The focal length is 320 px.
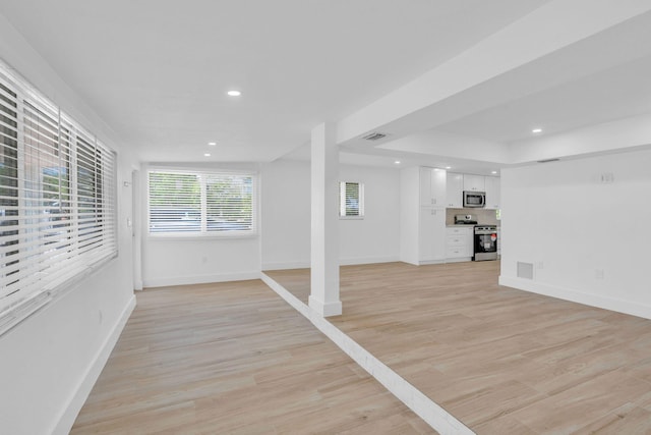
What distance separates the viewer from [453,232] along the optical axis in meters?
7.94

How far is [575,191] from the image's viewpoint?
181 inches

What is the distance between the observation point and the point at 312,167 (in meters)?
4.07

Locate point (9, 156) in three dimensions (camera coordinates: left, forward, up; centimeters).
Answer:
(151, 155, 29)

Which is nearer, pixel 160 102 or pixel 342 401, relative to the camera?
pixel 342 401

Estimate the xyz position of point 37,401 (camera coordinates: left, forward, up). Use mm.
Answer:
(1546, 1729, -987)

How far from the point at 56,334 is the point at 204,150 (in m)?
3.52

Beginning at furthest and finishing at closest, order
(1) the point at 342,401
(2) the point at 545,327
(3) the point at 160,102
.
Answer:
(2) the point at 545,327 → (3) the point at 160,102 → (1) the point at 342,401

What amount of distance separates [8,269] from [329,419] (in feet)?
6.60

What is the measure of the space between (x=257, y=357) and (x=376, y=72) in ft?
9.00

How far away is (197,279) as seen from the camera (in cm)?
622

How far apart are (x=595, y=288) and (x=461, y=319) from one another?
2.18 metres

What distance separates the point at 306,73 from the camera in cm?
231

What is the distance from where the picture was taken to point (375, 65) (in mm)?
2201

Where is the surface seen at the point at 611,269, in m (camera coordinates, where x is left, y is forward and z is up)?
(-3.72, 4.19, -0.67)

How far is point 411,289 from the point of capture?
5.09 metres

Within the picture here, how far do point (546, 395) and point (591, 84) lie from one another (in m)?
2.49

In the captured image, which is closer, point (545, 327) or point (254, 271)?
point (545, 327)

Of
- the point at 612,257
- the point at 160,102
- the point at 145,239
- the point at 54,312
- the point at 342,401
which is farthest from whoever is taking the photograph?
the point at 145,239

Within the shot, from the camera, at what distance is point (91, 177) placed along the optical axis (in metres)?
2.91

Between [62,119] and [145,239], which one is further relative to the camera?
[145,239]

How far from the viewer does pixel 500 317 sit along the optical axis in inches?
150

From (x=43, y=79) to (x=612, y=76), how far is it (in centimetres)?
400
